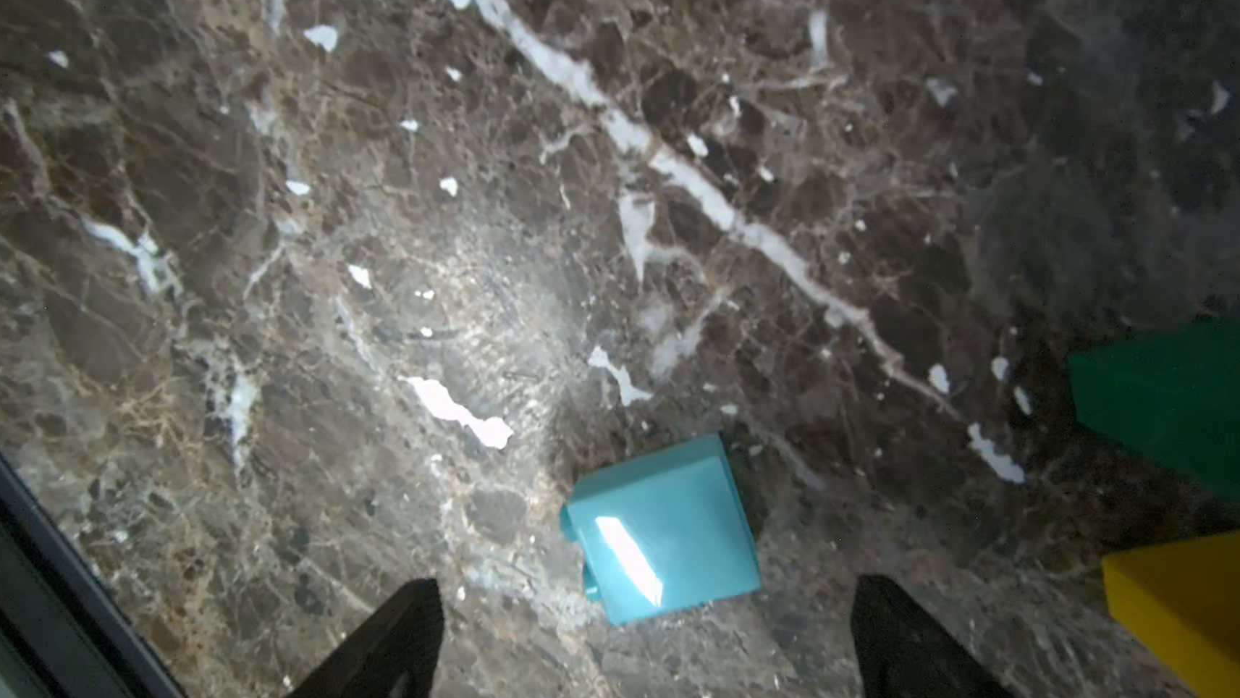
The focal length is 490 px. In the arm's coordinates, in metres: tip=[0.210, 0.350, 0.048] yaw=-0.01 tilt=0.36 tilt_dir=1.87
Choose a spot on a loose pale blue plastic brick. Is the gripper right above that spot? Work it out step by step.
Loose pale blue plastic brick: at (661, 527)
Spot straight below the gripper: (649, 548)
Error right in the picture: about 0.003 m
Error up in the picture: about 0.005 m
Picture right, in the arm's axes = (cos(yaw), sin(yaw)) = (cos(-0.01), sin(-0.01)) = (1.000, -0.010)
Picture up, in the arm's axes = (-sin(yaw), cos(yaw)) = (0.010, 1.000)
Move = error right * picture right + error up * picture up = 0.003 * (1.000, -0.010) + 0.005 * (0.010, 1.000) = (0.003, 0.005) m
New position = tip + move = (0.210, 0.350) + (0.003, 0.005) = (0.213, 0.355) m
Length of the move = sqrt(0.003^2 + 0.005^2) = 0.006 m
Lined up (within 0.02 m)? 0.006 < 0.02, so yes
